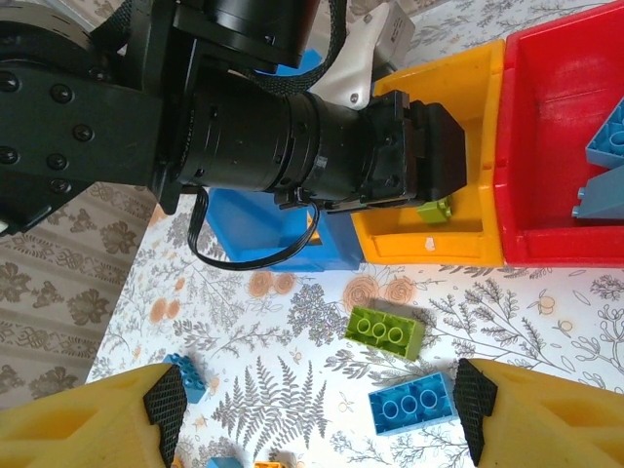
Query: If a card slides sideways across the lens and the green brick located at column 386, row 331 is still visible after the blue brick located at column 605, row 148 is hidden, which side did the card come from, right or left?
Result: Right
Query: If the blue lego located at column 193, row 385 tows the green brick located at column 386, row 331 behind it, which way is the pair heading in the image, right or left?
Result: Left
Query: If a vertical crop line were drawn between the blue brick located at column 605, row 148 and the blue lego located at column 193, row 385, which side, left or right, should you keep to retain the blue brick located at column 605, row 148?
Result: Right
